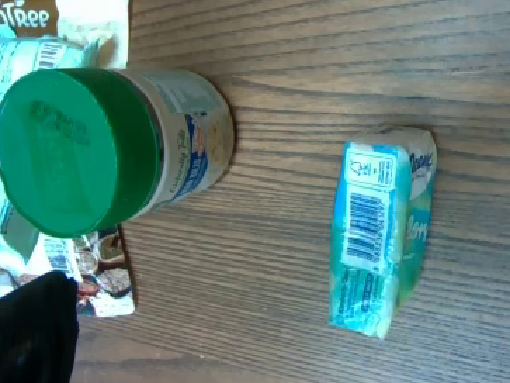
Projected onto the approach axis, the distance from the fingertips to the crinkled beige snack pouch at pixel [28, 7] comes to 19.6 centimeters.
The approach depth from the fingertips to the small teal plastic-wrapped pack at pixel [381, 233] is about 6.3 centimeters.
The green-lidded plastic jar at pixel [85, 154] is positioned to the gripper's left.
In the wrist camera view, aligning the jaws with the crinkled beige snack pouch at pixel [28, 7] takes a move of 17.0 centimeters to the left and 2.7 centimeters up.
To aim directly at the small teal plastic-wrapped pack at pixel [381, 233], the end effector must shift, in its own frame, down.
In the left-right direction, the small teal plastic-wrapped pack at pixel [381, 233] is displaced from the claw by 2.3 centimeters to the right.
